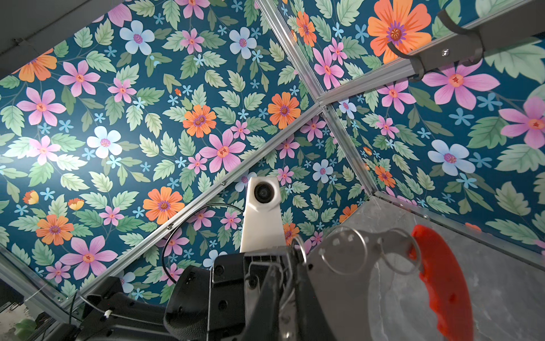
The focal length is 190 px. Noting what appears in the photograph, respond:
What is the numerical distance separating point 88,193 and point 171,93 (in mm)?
375

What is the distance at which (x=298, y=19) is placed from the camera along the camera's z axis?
0.544 metres

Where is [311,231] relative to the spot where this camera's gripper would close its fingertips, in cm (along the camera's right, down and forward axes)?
(10.5, 20.4, 68.2)

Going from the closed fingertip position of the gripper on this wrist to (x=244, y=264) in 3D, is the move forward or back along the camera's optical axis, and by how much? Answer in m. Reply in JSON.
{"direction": "forward", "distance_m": 0.063}

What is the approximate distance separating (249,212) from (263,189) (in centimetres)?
2.8

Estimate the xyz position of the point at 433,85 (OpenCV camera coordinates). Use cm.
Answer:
(26.6, -13.4, 34.4)

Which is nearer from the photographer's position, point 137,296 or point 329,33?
point 329,33

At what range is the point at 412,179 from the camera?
549 millimetres

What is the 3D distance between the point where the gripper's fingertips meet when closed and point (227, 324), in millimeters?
93

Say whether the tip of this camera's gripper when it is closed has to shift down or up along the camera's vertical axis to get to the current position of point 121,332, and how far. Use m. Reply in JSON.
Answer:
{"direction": "down", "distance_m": 0.132}

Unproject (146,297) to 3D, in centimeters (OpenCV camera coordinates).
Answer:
(-47.7, 42.4, 65.0)

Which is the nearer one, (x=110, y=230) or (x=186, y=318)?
(x=186, y=318)

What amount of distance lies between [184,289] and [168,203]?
0.511 metres

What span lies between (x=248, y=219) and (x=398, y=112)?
0.425 metres

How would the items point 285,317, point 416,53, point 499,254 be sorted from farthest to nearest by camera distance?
1. point 499,254
2. point 416,53
3. point 285,317

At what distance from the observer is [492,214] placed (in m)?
0.396

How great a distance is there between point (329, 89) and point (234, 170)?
1.327 feet

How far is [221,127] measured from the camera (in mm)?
643

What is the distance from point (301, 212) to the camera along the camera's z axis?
0.756 metres

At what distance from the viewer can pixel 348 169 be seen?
0.778 meters

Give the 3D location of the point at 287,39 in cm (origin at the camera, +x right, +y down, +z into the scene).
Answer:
(0.4, -38.6, 63.1)

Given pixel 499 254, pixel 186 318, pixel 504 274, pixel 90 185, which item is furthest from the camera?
pixel 90 185

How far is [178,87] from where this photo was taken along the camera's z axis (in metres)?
0.598

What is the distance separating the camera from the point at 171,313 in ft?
0.634

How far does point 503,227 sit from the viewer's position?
0.390 m

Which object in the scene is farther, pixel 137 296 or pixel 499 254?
pixel 137 296

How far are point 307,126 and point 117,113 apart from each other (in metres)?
0.605
